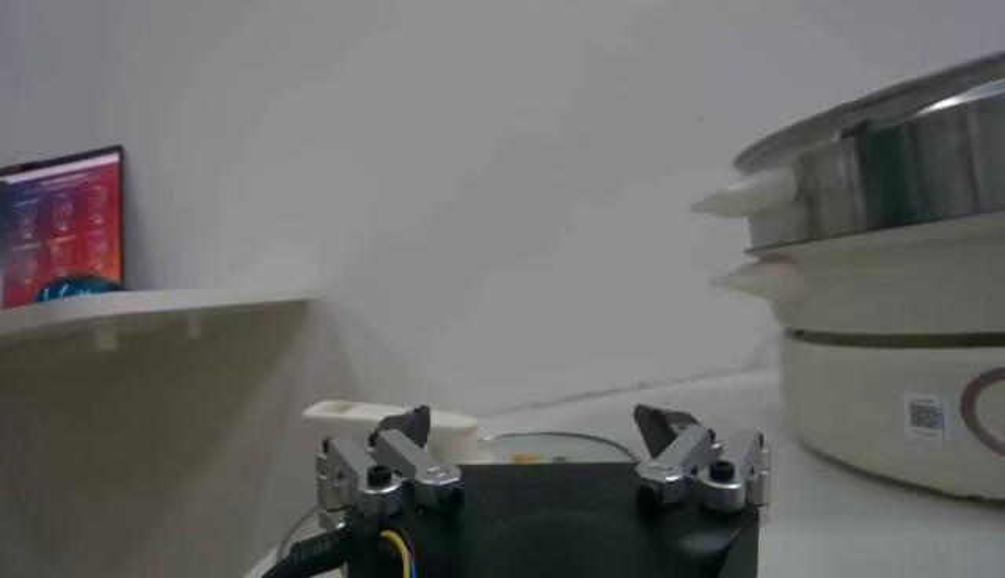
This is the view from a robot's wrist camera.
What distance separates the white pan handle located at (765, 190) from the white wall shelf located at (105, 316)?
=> 46.5 cm
